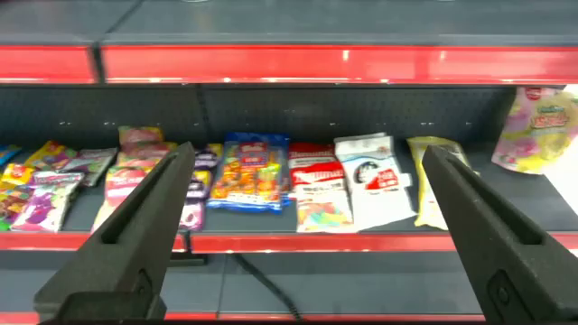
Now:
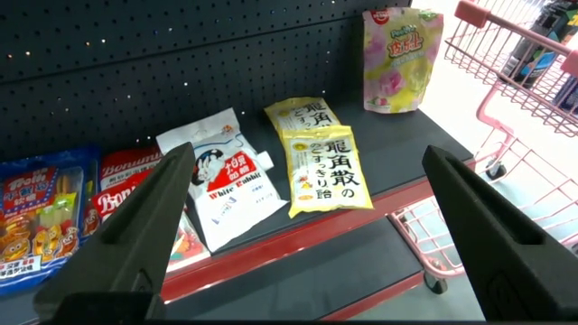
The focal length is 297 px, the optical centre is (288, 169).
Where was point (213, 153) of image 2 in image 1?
[371, 165]
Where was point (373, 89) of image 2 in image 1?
[506, 148]
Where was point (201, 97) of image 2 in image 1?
[366, 121]
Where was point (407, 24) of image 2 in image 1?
[557, 105]
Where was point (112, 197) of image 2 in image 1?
[302, 174]
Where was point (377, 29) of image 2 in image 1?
[527, 103]
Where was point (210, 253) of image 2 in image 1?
[358, 230]
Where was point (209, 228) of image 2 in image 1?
[360, 214]
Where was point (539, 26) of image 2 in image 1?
out of view
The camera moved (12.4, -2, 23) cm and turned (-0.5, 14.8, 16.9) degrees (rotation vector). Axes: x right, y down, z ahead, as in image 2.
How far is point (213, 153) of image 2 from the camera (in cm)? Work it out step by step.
Match in image 1: (371, 165)
Lens distortion: small
With the camera's turn undone = (371, 165) rotated by (0.5, -14.8, -16.9) degrees = (288, 151)
Parallax in x = 288 - 213 = 75 px
Pixels from centre = 288 - 288 = 0 px
Depth = (focal length * move right - pixels from centre * move ahead) / parallax = (297 * 12.4 - 0 * 23) / 75 = (3682.8 - 0) / 75 = 3682.8 / 75 = 49.1 cm
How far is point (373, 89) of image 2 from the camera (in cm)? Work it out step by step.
Match in image 1: (506, 148)
Lens distortion: small
With the camera's turn undone = (506, 148) rotated by (0.5, -14.8, -16.9) degrees = (393, 104)
Parallax in x = 393 - 373 = 20 px
Pixels from centre = 393 - 288 = 105 px
Depth = (focal length * move right - pixels from centre * move ahead) / parallax = (297 * 12.4 - 105 * 23) / 20 = (3682.8 - 2415) / 20 = 1267.8 / 20 = 63.4 cm
